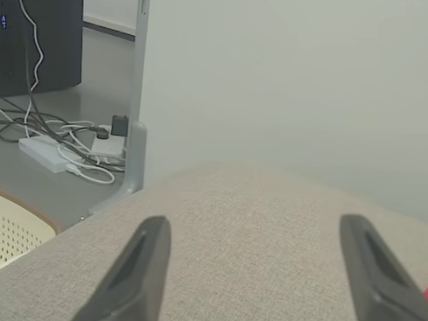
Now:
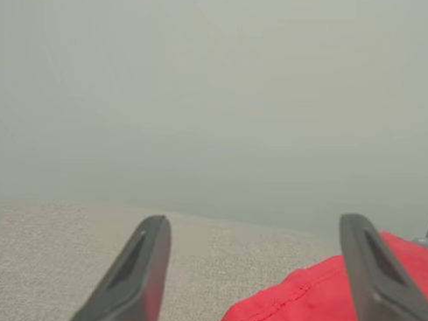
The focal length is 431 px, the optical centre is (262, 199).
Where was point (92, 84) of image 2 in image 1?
[307, 80]
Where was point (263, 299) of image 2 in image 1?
out of view
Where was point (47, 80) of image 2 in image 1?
[271, 72]
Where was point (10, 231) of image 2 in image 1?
[251, 183]
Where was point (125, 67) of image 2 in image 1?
[339, 69]
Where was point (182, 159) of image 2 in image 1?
[369, 157]
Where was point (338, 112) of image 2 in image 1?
out of view
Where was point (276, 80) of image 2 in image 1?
out of view
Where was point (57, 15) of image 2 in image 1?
[292, 19]
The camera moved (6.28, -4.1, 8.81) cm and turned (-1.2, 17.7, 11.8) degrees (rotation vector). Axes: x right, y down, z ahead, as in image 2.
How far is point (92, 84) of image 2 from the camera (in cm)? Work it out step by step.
Match in image 1: (307, 80)
Lens distortion: small
Corrected for the turn = (307, 80) rotated by (1.2, -17.7, -11.8) degrees = (146, 74)
Shift in x = 146 - 92 = 54 px
Pixels from centre = 146 - 262 = -116 px
Depth = (focal length * move right - pixels from centre * move ahead) / shift = (431 * 6.28 - (-116) * 8.81) / 54 = (2706.68 - (-1021.96)) / 54 = 3728.64 / 54 = 69.0 cm
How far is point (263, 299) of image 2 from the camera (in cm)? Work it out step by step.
Match in image 1: out of view, so can't triangulate
Estimated depth: about 28.8 cm
